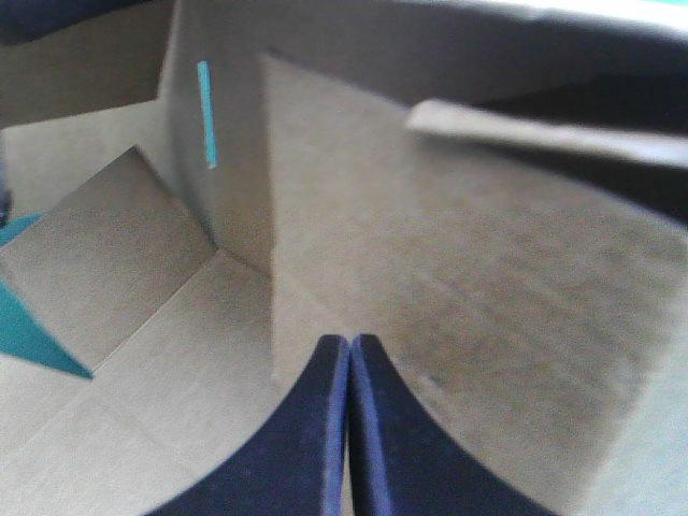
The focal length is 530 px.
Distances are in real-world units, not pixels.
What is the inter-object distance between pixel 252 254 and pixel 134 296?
0.259 ft

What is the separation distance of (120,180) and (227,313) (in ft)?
0.37

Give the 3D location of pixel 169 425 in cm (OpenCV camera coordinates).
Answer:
(-9.7, 10.8, 29.9)

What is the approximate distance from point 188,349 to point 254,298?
0.166ft

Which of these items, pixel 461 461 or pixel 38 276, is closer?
pixel 461 461

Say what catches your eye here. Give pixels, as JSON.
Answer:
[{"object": "board panel", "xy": [430, 247]}]

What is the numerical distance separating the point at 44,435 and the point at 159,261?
0.12 meters

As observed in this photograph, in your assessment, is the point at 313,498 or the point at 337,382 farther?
the point at 337,382

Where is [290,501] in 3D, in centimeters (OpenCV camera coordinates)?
(-0.6, 3.1, 6.1)

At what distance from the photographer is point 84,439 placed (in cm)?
30.2

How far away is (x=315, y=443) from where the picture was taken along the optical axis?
76 millimetres

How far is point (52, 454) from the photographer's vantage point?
0.30 m

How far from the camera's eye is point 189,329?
0.34m

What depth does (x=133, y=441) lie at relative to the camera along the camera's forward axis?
29.7 cm

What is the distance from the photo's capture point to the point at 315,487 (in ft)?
0.21

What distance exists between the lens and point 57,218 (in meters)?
0.33

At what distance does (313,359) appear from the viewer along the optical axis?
0.10 metres

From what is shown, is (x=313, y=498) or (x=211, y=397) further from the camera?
(x=211, y=397)
